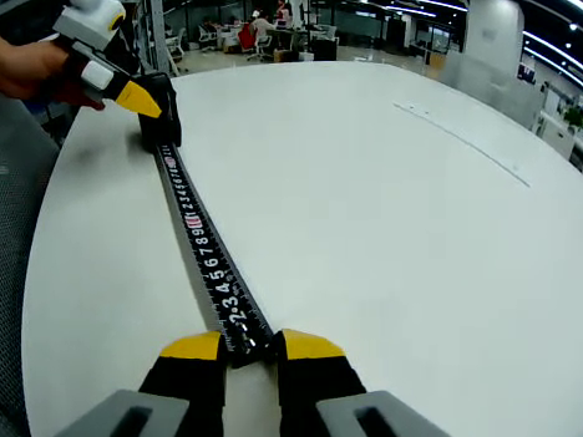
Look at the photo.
### i need the depth for the blade seen at 209,262
Report lengths in cm.
The blade seen at 209,262 sits about 14.9 centimetres away.

### Please compute the straight-line distance between the blade seen at 209,262 and the spot at pixel 193,275. Report lengths in cm.
Close to 1.7 centimetres.

### The spot at pixel 193,275 and the spot at pixel 373,148: how much farther off is the second one? Report lengths in cm.
by 14.5 centimetres

### how far away is the spot at pixel 181,23 from the camera in this shot
Report lengths in cm.
It's about 445.4 centimetres away.

### Does the spot at pixel 389,389 appear closer to the camera than the spot at pixel 228,123 in this picture?
yes

